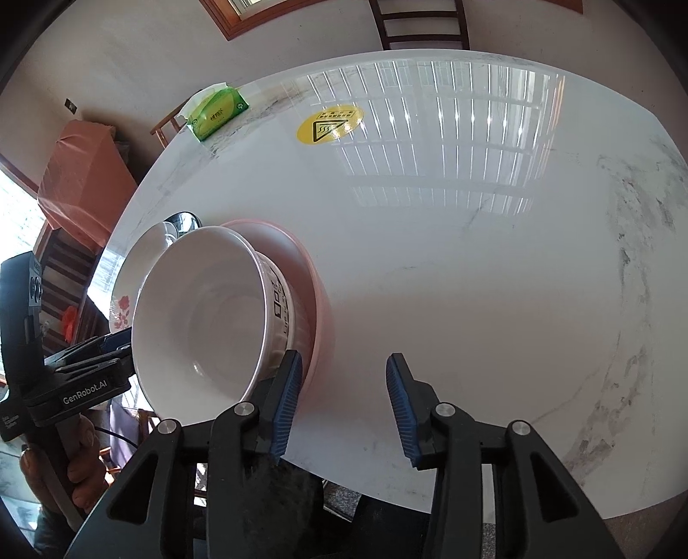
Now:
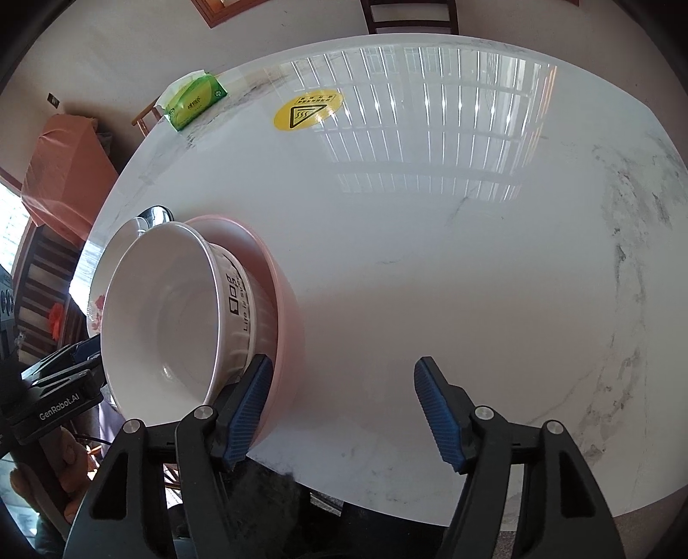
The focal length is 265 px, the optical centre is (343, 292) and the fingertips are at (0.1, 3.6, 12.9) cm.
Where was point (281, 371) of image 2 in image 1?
[315, 368]
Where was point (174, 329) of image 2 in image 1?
[208, 328]
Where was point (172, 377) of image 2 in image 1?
[203, 374]
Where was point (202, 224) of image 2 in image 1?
[240, 230]
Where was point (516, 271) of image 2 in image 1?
[527, 278]
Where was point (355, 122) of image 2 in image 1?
[371, 136]
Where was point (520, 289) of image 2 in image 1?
[530, 294]
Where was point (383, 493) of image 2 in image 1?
[402, 486]
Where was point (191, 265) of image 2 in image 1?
[231, 267]
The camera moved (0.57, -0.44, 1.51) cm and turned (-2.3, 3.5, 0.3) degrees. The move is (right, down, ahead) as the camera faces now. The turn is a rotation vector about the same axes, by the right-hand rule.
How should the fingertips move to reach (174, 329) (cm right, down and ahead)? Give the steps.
Match in image 1: (208, 328)
Lens distortion: too large to triangulate
Estimated depth ~ 14.6 cm
Right of the camera ~ -11.0 cm
Down from the camera ~ 2.4 cm
Offset = (right, down, depth) - fingertips = (-11.0, 2.4, 14.6) - (0.1, 3.6, 12.9) = (-11.1, -1.2, 1.7) cm
Would closing now pinch that exact spot? no
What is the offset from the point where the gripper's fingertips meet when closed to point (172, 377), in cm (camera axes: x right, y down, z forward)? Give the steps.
Match in image 1: (203, 374)
Lens distortion: too large to triangulate
Estimated depth ~ 13.8 cm
Right of the camera ~ -11.0 cm
Down from the camera ~ 5.5 cm
Offset = (right, down, depth) - fingertips = (-11.0, 5.5, 13.8) - (0.1, 3.6, 12.9) = (-11.1, 1.9, 0.9) cm
Would closing now pinch that exact spot? no
